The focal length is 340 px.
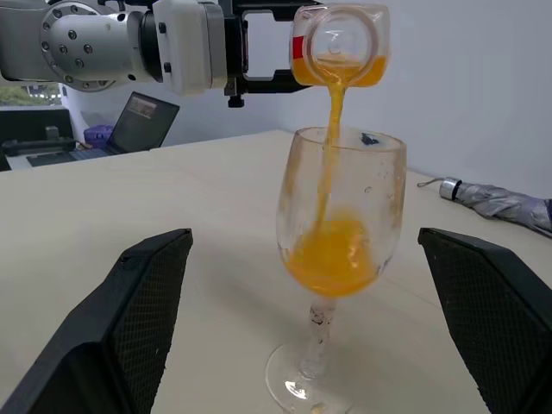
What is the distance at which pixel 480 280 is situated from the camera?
0.246 ft

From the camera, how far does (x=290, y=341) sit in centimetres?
26.2

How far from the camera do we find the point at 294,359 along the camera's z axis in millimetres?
247

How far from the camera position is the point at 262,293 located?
0.311 metres

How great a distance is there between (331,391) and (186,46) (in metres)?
0.231

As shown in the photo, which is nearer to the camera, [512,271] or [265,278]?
[512,271]

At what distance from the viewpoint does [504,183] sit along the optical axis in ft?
1.864

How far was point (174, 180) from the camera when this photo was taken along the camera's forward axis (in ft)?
1.792

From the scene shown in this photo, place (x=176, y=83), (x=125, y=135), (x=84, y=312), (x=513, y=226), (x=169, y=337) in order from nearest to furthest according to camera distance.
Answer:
1. (x=84, y=312)
2. (x=169, y=337)
3. (x=176, y=83)
4. (x=513, y=226)
5. (x=125, y=135)

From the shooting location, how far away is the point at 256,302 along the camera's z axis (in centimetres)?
30.0

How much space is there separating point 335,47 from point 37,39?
19.0 cm

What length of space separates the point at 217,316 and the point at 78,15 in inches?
9.27

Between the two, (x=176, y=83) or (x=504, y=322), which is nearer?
(x=504, y=322)

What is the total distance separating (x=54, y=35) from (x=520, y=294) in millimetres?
269

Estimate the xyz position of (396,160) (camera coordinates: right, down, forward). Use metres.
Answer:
(0.061, -0.024, 0.164)

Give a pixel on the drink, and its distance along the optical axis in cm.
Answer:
[332, 130], 18.1 cm

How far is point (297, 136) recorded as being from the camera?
0.175 meters

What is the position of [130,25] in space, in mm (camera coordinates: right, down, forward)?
(-86, -114, 207)
